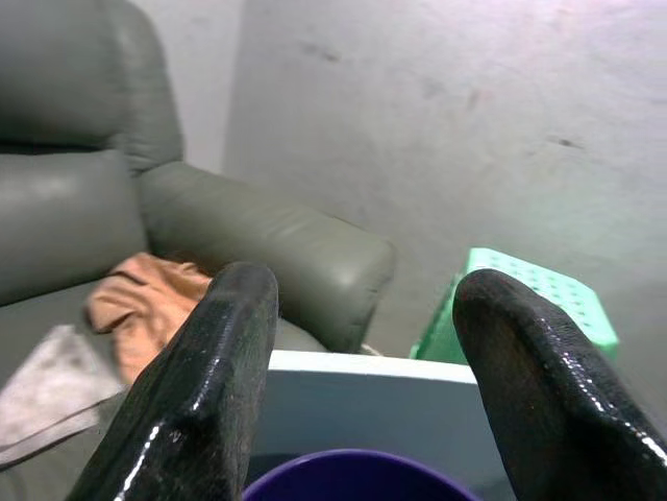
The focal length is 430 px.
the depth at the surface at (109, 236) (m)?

I'd say 0.825 m.

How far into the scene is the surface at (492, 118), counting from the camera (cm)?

Its depth is about 97.3 cm.

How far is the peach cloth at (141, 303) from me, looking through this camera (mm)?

It's roughly 717 mm from the lens.

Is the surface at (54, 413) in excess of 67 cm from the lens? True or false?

false

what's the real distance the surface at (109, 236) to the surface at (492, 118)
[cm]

Somewhere around 86.2 cm.

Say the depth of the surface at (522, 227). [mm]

992 mm.

